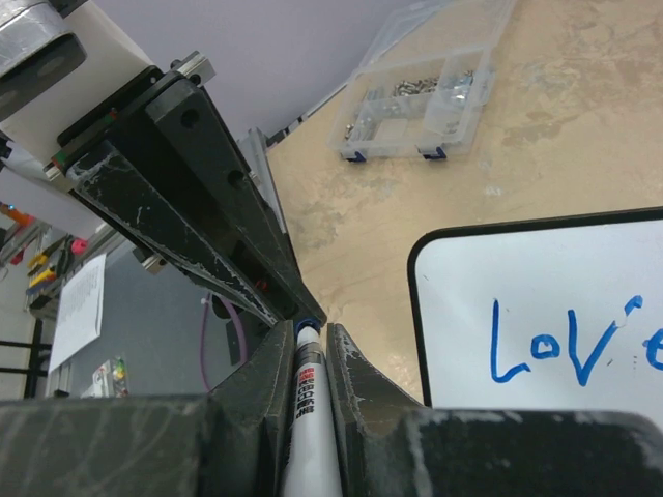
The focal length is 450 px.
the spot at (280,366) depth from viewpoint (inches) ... 3.9
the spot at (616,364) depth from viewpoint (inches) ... 8.7
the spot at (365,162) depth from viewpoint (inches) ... 23.9
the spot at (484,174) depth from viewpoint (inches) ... 19.3
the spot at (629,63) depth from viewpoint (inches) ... 17.7
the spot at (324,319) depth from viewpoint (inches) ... 8.5
